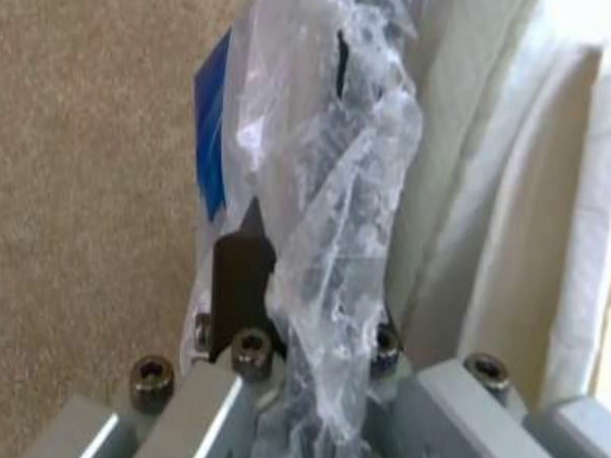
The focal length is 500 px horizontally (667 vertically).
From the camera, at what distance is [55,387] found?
1.312ft

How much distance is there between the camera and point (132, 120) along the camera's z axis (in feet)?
1.674

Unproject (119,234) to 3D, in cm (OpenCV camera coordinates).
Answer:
(-18.3, 0.4, 47.1)

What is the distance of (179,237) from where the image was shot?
0.504 metres

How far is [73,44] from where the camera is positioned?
1.625 feet

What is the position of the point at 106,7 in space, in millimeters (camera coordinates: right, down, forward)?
(-220, -184, 525)

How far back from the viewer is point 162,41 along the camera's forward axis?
0.552 metres

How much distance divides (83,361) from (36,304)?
0.057 m

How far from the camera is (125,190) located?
486mm

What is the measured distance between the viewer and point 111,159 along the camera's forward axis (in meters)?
0.486

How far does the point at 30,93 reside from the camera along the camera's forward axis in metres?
0.459

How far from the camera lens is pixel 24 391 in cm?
38.5

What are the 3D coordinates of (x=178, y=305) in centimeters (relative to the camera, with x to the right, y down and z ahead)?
(-12.7, 5.7, 48.3)
